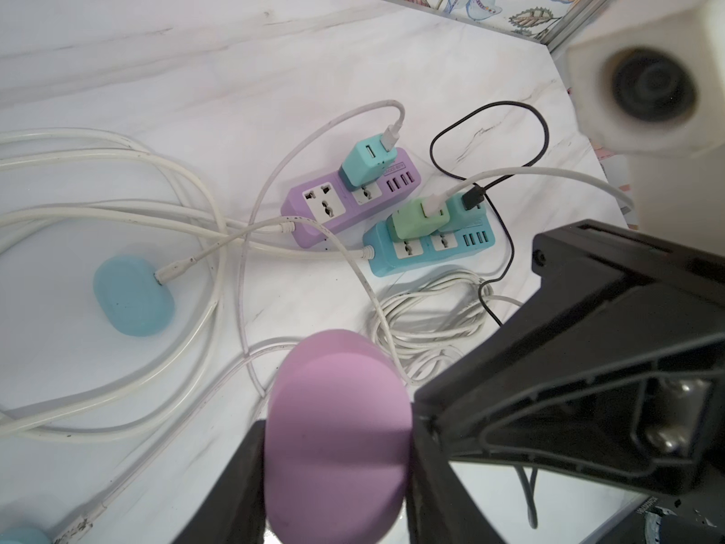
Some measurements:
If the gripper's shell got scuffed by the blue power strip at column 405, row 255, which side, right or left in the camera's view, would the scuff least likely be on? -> Left
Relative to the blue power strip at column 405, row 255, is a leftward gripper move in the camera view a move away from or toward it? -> Away from
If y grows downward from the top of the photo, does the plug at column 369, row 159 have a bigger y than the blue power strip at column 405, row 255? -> No
